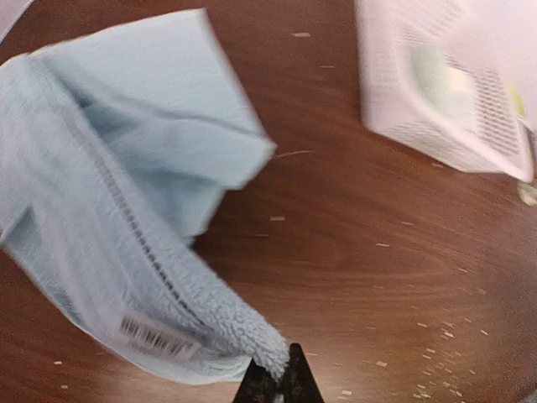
Starting at the gripper's fingertips, how far do you go along each camera axis (x right, y down, z forward) to get to the white barcode tag? Answer in inches as x, y, z.

(-3.0, 0.8, 2.0)

